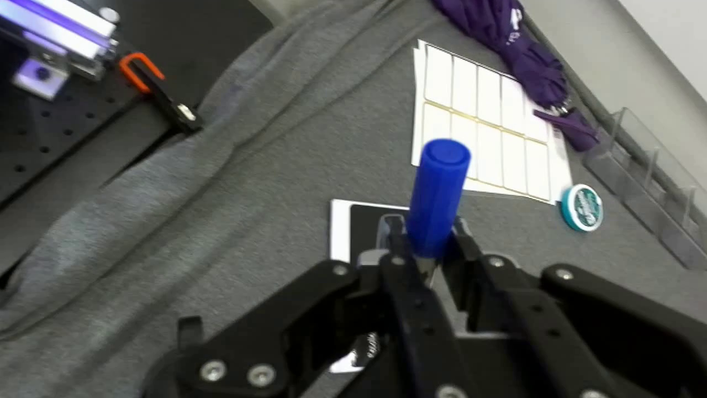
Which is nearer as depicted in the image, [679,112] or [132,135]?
[132,135]

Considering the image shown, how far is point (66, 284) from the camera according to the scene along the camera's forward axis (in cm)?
34.6

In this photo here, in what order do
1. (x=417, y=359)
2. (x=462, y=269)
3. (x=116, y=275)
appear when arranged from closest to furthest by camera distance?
(x=417, y=359) < (x=462, y=269) < (x=116, y=275)

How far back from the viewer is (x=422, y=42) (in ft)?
2.063

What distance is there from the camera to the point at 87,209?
36.8cm

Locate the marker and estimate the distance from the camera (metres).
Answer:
(439, 194), 0.139 metres

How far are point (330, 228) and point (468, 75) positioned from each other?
14.18 inches

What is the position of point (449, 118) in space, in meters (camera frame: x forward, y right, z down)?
(0.614, 0.144, -0.125)

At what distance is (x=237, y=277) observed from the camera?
16.96 inches

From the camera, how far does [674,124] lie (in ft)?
2.362

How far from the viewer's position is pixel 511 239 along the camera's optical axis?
0.608 meters

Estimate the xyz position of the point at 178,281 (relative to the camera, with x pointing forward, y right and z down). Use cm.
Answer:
(40.6, -17.6, 8.0)

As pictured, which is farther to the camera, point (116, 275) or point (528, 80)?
point (528, 80)

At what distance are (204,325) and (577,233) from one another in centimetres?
58.7

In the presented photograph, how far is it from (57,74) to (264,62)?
0.207 metres

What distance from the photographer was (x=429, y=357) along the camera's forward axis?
7.8 cm

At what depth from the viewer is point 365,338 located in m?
0.456

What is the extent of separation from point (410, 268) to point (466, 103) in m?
0.565
